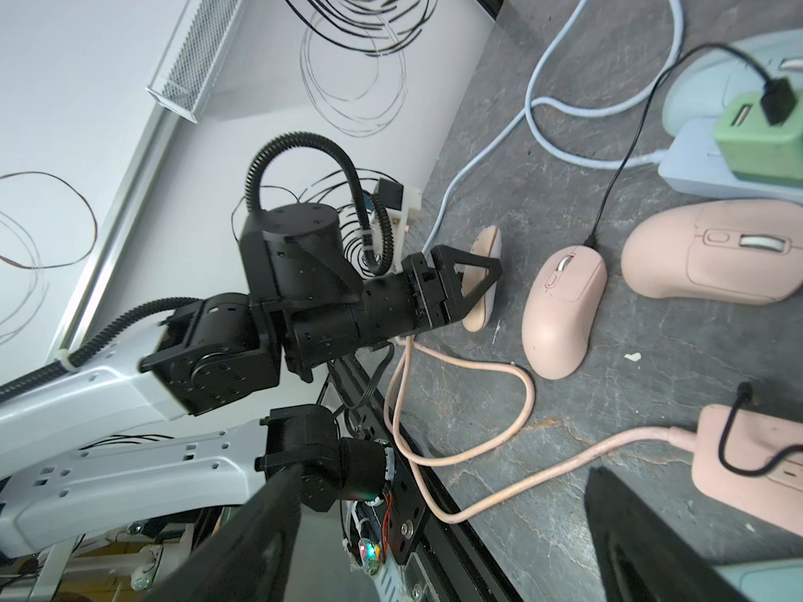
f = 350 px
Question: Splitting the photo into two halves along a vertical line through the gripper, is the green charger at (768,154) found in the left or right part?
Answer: right

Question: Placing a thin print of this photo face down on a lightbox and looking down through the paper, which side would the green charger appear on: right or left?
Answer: left

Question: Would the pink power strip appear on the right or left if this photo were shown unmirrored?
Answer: right

